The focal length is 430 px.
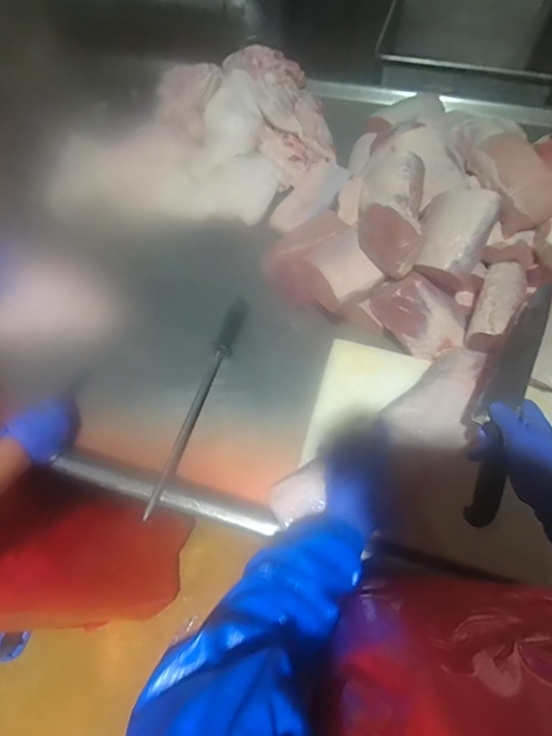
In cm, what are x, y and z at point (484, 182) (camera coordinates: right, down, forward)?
(34.2, -30.6, 70.8)

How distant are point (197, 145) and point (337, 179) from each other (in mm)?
334

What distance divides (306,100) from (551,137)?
528mm

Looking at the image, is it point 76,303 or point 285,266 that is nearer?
point 285,266

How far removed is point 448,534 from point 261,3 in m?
2.520

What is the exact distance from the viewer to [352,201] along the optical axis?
0.812m

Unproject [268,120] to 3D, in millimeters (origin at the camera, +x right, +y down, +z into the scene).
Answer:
(-17, -546, 951)

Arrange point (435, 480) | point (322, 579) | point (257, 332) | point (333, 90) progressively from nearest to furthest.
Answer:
point (322, 579) < point (435, 480) < point (257, 332) < point (333, 90)

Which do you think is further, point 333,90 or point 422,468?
point 333,90

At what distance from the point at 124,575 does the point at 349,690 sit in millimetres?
929

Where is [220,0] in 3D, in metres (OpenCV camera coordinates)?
(-0.209, -1.393, 1.633)

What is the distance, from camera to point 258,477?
65.9cm

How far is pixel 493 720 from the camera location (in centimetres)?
19.9

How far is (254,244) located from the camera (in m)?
0.887

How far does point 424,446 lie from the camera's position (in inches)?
24.12

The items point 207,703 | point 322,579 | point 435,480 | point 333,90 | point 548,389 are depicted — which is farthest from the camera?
point 333,90

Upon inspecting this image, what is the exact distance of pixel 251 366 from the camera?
2.525 ft

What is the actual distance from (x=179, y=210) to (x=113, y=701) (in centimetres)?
134.6

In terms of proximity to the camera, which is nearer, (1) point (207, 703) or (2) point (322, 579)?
(1) point (207, 703)

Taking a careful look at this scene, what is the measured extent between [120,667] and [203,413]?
99.2 cm

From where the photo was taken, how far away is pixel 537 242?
0.688 meters

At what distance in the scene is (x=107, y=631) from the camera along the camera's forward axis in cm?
126.6

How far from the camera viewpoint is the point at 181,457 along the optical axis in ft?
2.211
